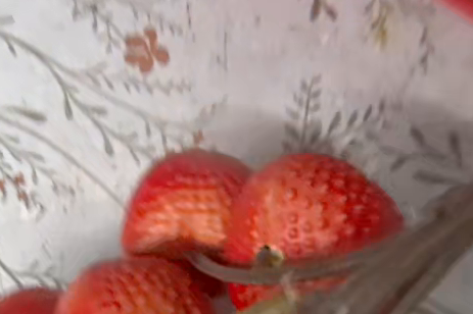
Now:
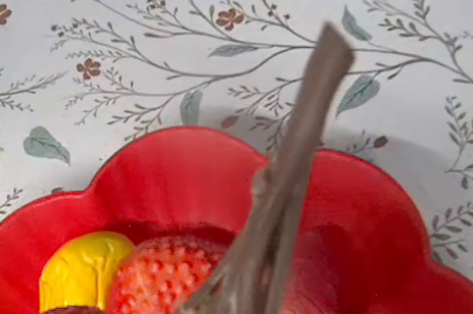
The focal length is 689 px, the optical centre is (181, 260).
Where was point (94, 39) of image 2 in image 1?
out of view
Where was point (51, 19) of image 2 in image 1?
out of view
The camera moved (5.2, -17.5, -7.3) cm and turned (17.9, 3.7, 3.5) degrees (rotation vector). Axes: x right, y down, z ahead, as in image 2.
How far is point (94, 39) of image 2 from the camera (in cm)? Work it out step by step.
Match in image 1: out of view, so can't triangulate
Estimated depth ≈ 42.2 cm
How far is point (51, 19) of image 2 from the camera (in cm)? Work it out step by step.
Match in image 1: out of view, so can't triangulate
Estimated depth ≈ 43.1 cm
